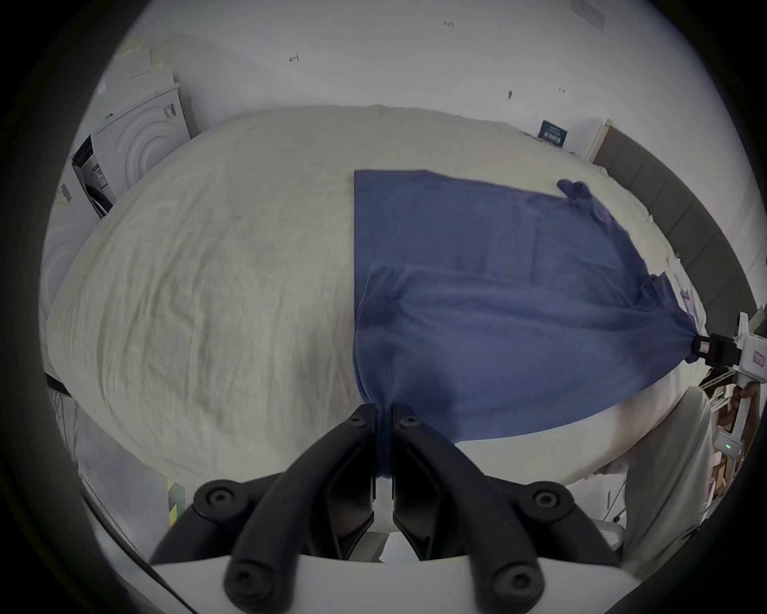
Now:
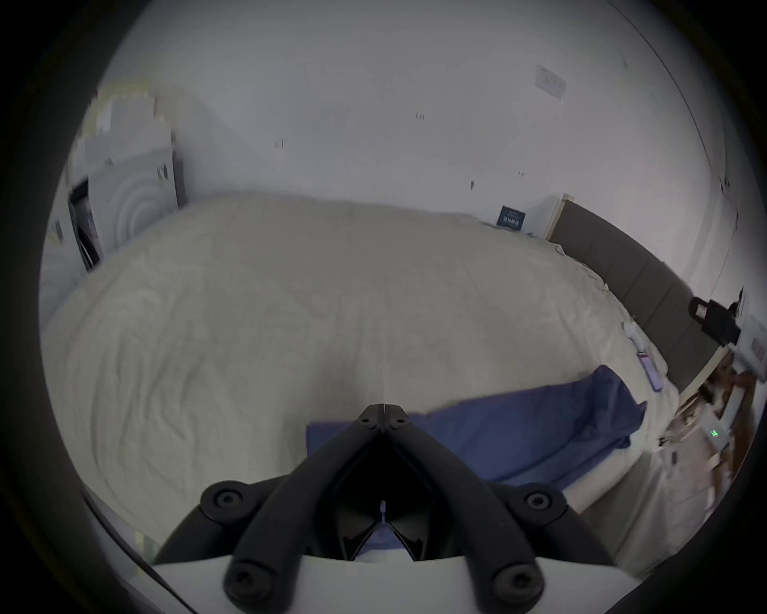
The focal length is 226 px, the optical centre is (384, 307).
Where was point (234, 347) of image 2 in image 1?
[260, 217]
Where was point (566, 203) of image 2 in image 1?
[609, 128]
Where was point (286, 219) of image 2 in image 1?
[311, 120]
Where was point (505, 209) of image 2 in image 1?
[546, 123]
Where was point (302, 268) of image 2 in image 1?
[335, 148]
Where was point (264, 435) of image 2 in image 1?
[294, 300]
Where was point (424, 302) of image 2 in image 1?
[475, 178]
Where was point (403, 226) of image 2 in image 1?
[441, 122]
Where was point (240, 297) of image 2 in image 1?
[267, 177]
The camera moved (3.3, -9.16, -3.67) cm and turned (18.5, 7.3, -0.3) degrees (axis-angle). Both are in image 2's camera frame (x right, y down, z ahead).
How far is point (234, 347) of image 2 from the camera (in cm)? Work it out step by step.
Same point in image 1: (260, 217)
Lens distortion: too large to triangulate
Depth ≈ 28.0 cm
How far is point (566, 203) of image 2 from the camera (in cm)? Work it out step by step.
Same point in image 1: (609, 128)
Lens distortion: too large to triangulate
Depth ≈ 94.9 cm
